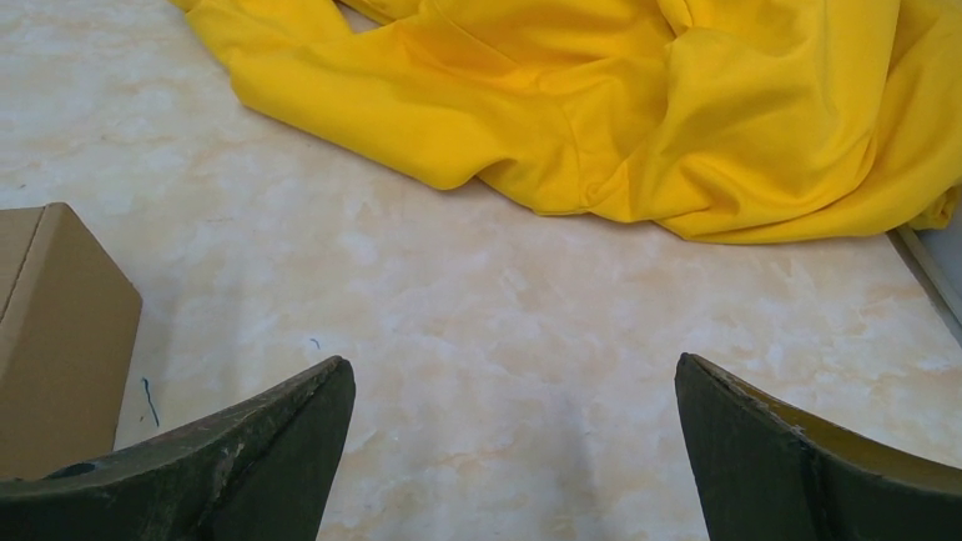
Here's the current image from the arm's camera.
depth at the plain brown corrugated cardboard box near <71, 302> = 7.4 in
the plain brown corrugated cardboard box near <71, 302> lateral displacement = Left by 6.2 in
